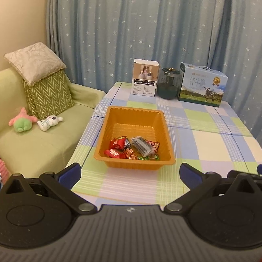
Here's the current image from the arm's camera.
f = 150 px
Between the milk carton box at (202, 87) and the green sofa at (33, 141), the lens is nearest to the milk carton box.
distance from the green sofa at (33, 141) to the point at (179, 80) is roughly 103cm
Of the point at (75, 102) and the point at (183, 13), the more remote from the camera is the point at (75, 102).
The extra depth of the white product box at (145, 82) over the orange plastic tray at (134, 110) is 21cm.
